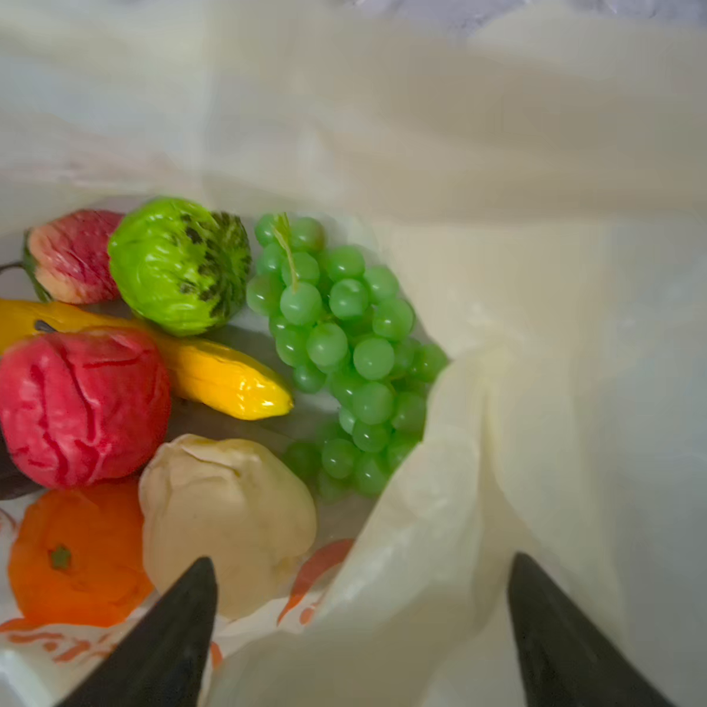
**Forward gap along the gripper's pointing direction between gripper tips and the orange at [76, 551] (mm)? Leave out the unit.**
54

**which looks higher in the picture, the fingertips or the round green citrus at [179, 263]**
the round green citrus at [179, 263]

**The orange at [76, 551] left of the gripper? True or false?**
true

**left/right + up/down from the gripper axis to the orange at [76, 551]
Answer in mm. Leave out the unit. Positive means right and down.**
[-126, 61]

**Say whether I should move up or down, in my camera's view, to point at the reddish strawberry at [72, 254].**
up

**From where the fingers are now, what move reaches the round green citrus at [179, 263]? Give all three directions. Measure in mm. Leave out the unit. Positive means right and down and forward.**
[-86, -40, 117]

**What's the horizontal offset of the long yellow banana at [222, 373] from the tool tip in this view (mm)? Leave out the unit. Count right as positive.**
-71

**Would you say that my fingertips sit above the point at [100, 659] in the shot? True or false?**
true

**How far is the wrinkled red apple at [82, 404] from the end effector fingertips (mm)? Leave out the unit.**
136

